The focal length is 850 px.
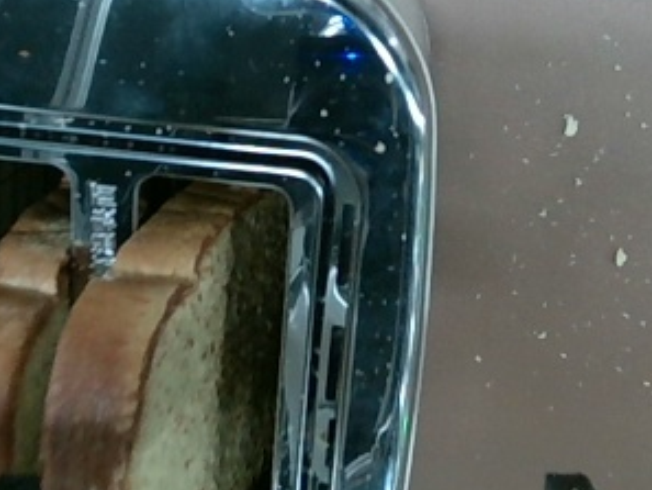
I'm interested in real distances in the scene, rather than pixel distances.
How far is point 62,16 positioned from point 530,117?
23.2 cm

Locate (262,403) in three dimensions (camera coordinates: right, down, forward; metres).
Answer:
(-0.018, 0.045, 0.252)

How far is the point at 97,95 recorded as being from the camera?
7.32 inches

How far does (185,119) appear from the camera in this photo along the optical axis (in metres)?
0.186

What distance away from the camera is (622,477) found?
0.421 meters

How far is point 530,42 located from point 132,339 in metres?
0.239

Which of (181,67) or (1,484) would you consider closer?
(1,484)

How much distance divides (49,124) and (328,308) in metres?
0.076

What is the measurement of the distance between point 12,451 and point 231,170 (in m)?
0.074

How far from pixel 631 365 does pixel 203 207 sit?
26.4 centimetres

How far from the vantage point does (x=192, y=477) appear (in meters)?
0.214

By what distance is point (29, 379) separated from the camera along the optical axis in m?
0.182

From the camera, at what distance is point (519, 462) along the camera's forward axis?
0.423 meters

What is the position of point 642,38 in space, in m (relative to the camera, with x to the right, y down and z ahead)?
(0.132, -0.087, 0.346)

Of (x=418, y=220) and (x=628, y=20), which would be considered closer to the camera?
(x=418, y=220)

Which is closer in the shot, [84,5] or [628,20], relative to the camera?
[84,5]

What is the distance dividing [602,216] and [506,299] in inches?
2.28

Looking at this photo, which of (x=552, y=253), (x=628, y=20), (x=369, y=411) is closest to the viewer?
(x=369, y=411)

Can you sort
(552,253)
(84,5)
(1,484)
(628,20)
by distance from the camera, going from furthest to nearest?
(552,253) > (628,20) > (84,5) > (1,484)

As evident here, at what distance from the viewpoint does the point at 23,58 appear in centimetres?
18.5

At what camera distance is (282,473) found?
0.732 ft

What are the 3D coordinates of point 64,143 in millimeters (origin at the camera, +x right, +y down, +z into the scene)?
(-59, -23, 191)

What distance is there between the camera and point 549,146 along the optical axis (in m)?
0.365
